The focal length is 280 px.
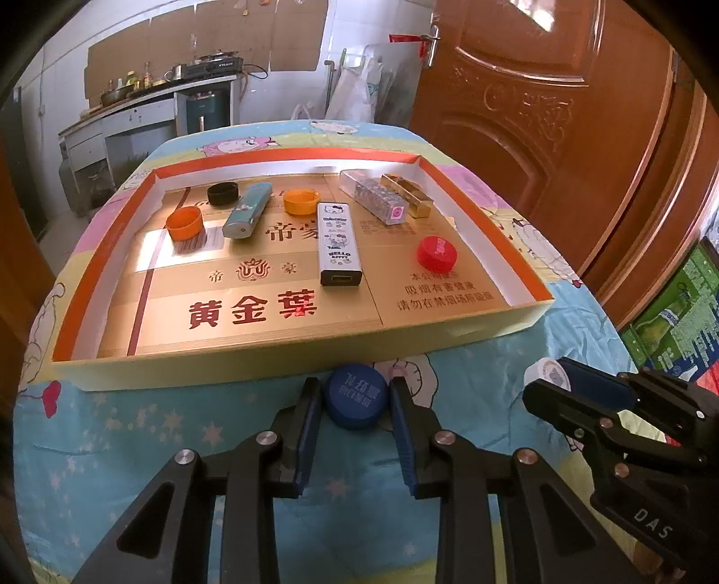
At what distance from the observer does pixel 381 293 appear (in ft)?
0.559

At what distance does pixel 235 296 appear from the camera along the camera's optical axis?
0.497 feet

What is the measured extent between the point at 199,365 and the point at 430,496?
10.0 cm

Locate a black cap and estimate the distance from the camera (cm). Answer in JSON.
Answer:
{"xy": [223, 194], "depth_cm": 20.5}

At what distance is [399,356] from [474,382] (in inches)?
1.82

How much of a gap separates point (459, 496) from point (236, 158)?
305 mm

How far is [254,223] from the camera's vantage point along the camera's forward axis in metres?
0.177

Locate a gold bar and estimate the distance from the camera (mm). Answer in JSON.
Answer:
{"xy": [407, 189], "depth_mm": 244}

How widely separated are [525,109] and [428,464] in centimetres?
73.9

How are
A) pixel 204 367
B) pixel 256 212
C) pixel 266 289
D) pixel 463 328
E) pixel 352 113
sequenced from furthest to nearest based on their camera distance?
pixel 352 113
pixel 256 212
pixel 266 289
pixel 463 328
pixel 204 367

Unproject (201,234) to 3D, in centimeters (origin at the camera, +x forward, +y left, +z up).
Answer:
(17.8, 11.7, 6.0)

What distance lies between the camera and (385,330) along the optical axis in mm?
117

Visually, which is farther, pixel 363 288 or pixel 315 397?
pixel 363 288

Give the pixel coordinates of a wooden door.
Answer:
[562,112]

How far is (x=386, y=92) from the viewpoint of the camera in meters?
1.191

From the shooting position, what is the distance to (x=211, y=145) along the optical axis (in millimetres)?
338

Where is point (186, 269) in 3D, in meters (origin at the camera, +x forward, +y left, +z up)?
(0.157, 0.114, 0.030)

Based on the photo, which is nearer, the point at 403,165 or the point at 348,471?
the point at 348,471

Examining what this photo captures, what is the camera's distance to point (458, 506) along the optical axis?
0.168 ft

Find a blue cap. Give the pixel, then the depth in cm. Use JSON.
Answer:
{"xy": [356, 401], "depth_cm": 11.3}

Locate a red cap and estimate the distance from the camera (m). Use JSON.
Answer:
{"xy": [437, 255], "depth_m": 0.185}

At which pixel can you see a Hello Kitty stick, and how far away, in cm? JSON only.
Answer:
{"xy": [338, 245], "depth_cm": 17.2}

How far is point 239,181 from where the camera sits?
242 mm
